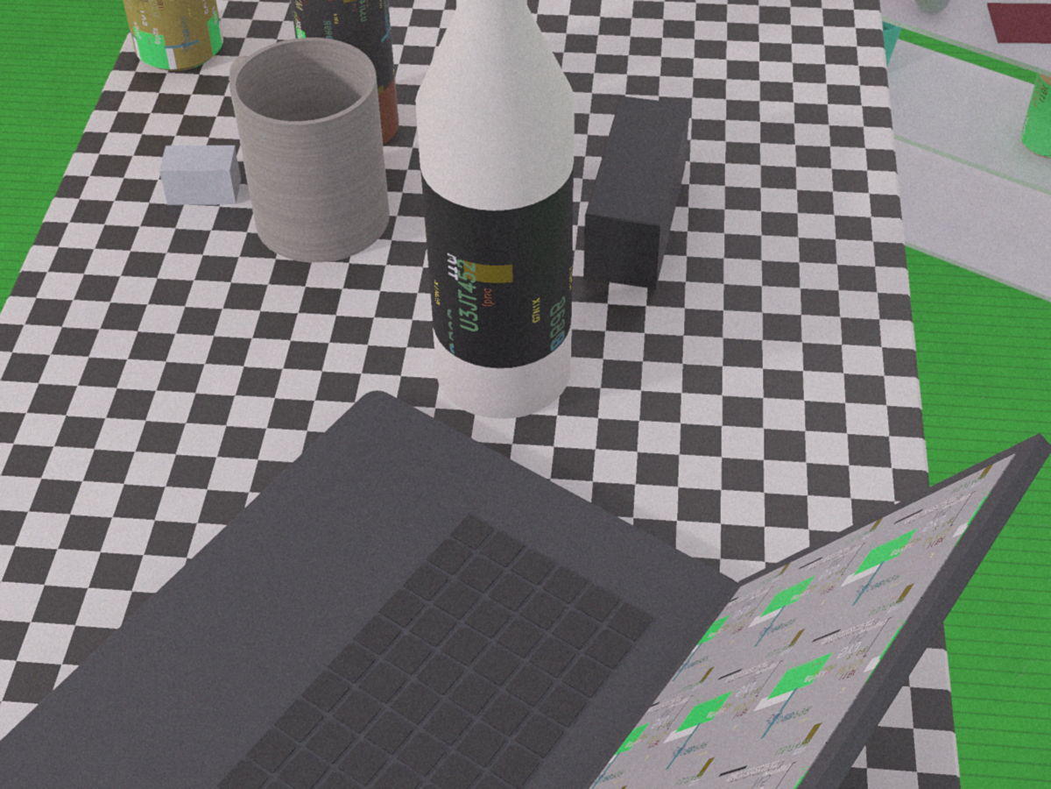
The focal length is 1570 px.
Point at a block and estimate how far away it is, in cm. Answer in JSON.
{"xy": [636, 192], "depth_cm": 91.1}
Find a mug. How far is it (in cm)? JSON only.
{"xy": [316, 161], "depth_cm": 89.3}
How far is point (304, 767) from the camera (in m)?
0.704
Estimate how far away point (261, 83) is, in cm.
93.3
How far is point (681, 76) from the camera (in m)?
1.071
